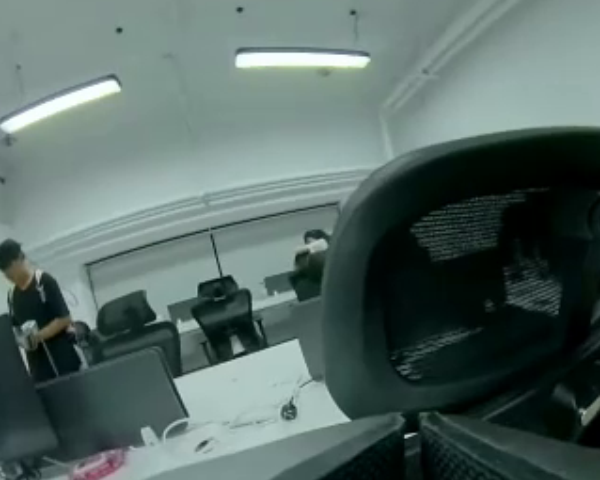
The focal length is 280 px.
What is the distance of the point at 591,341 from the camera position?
12.3 cm

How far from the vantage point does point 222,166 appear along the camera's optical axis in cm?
362.3

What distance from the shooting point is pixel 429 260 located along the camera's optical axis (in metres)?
0.15

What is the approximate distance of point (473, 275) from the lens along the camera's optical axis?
15.3 cm

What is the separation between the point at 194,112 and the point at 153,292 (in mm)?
2273

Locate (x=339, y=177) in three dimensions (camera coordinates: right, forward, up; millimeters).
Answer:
(487, 3755, 818)

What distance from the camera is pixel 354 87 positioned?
3731mm

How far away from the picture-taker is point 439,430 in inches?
2.96

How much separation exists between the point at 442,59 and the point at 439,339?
10.902 feet

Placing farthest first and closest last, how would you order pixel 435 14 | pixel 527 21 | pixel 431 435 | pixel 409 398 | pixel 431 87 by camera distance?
pixel 431 87 > pixel 435 14 > pixel 527 21 > pixel 409 398 > pixel 431 435

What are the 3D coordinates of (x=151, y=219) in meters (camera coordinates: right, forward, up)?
(-1.741, 3.461, 0.258)

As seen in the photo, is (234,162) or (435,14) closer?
(435,14)

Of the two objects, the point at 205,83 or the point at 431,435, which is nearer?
the point at 431,435

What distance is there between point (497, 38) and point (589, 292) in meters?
3.17

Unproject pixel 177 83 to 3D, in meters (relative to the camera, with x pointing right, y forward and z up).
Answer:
(-1.475, 3.245, 1.750)

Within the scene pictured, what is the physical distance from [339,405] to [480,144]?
0.566ft

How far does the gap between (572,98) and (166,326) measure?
3092 millimetres

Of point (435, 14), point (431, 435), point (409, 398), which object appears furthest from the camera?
point (435, 14)

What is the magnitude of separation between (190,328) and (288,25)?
3191 millimetres

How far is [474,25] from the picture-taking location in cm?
195.1

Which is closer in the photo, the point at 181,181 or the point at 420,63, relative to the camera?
the point at 420,63

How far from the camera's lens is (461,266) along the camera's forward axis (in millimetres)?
153

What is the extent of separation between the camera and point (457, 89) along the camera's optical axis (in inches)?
104.86
